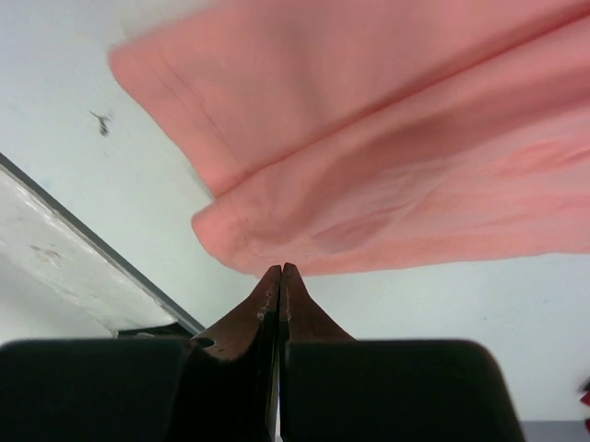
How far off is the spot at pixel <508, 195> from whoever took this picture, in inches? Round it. Roughly 7 in
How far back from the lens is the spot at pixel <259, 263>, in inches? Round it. Roughly 8 in
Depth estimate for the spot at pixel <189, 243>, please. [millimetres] Roughly 249 mm
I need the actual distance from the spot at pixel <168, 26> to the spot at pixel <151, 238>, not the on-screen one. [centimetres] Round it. Roughly 15 cm
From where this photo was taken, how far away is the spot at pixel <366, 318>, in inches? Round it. Roughly 12 in
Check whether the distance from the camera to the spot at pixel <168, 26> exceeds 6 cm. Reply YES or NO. YES
